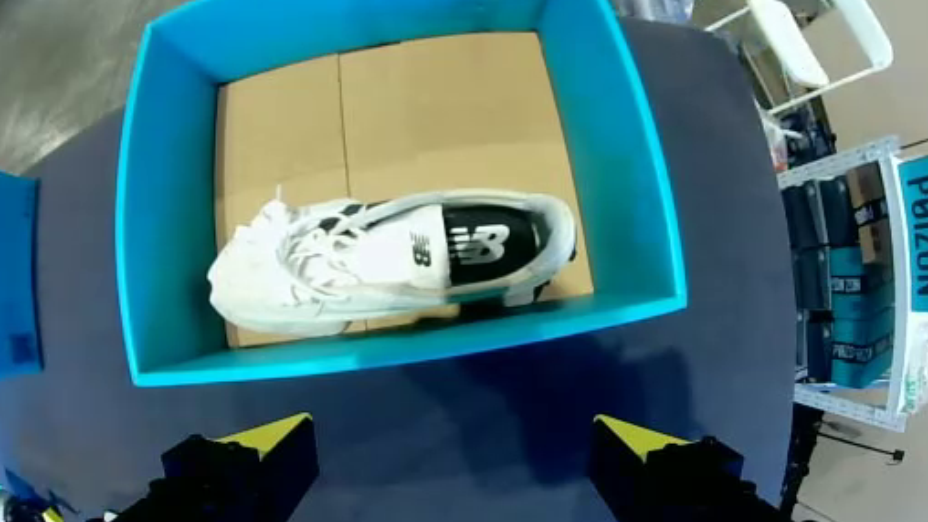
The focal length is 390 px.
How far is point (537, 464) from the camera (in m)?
0.342
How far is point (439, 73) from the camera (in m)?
0.340
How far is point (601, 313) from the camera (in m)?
0.205
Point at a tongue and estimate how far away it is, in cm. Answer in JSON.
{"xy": [402, 249], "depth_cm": 23.9}
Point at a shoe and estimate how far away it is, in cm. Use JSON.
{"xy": [322, 267], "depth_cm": 24.6}
